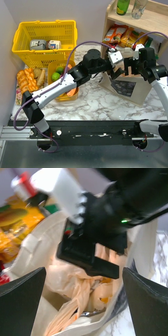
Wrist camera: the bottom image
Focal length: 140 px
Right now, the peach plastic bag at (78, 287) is 7.9 inches from the gripper tips.
